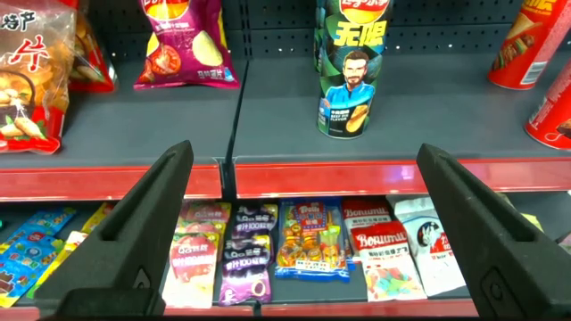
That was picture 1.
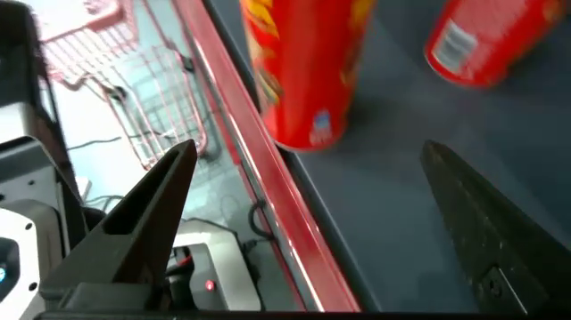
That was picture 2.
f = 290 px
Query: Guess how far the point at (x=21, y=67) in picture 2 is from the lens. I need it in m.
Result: Its depth is about 0.370 m.
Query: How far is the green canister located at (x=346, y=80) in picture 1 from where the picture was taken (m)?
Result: Somewhere near 0.305 m.
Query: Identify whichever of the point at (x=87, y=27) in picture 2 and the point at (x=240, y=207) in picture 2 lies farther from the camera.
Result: The farther one is the point at (x=240, y=207) in picture 2.
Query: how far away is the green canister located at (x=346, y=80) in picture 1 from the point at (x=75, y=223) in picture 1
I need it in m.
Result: approx 0.798 m
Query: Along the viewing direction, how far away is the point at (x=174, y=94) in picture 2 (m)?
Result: The point at (x=174, y=94) in picture 2 sits about 1.349 m away.
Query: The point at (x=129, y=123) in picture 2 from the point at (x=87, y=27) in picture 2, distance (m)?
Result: Just about 0.755 m.
